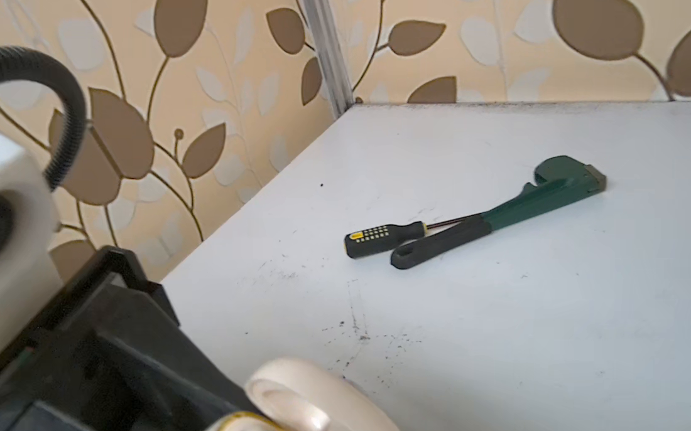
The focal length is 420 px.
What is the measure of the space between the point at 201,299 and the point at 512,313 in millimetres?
362

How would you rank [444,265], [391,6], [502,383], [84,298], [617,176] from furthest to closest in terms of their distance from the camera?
[391,6]
[617,176]
[444,265]
[502,383]
[84,298]

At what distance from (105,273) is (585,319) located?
378 mm

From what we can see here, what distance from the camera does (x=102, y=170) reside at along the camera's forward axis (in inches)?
22.67

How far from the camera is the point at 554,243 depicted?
0.464m

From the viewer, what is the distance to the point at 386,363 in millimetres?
396

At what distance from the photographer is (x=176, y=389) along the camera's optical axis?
0.407 feet

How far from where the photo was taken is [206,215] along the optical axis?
732 millimetres

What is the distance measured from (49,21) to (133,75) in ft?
0.395

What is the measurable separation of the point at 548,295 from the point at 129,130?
1.861ft

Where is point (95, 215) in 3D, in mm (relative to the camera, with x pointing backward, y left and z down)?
(-575, 372, -1)

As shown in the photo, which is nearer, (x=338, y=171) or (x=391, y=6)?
(x=338, y=171)

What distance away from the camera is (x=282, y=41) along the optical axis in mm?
808

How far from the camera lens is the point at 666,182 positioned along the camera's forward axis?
493 millimetres

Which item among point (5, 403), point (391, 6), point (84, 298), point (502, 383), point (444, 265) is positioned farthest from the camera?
point (391, 6)

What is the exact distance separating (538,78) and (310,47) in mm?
401

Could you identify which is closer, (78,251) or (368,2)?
(78,251)

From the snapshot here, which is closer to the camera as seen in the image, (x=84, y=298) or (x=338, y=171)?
(x=84, y=298)

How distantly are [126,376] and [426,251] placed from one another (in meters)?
0.383

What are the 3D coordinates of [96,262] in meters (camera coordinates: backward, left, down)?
(-0.149, 0.097, 0.017)

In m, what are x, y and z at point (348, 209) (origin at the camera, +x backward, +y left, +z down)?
(-0.610, 0.000, -0.005)

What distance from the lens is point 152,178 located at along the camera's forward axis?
63.9cm

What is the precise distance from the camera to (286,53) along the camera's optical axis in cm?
81.8
